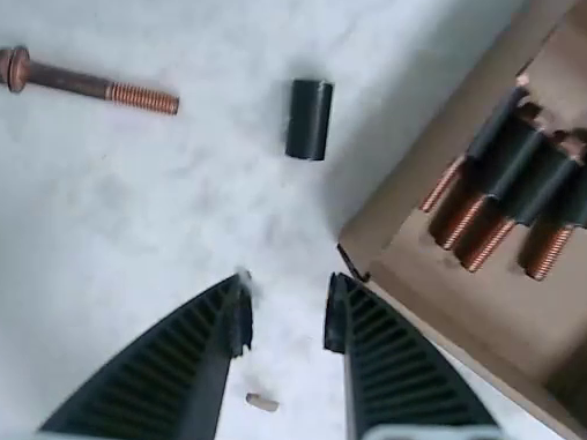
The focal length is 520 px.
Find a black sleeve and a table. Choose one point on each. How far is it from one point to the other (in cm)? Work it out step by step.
Black sleeve: pixel (307, 119), depth ≈ 21.4 cm
Table: pixel (75, 228), depth ≈ 23.2 cm
Gap across the image ≈ 11.2 cm
Depth gap = 23.2 − 21.4 = 1.8 cm
Distance = √(gap across the image² + depth gap²) = √(11.2² + 1.8²) = 11.3 cm
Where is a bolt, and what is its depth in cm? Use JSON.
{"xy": [87, 84], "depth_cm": 21.0}
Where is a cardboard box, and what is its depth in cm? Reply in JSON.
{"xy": [582, 325], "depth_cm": 25.2}
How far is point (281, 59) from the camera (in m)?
0.22
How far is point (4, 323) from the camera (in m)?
0.24
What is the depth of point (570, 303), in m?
0.25
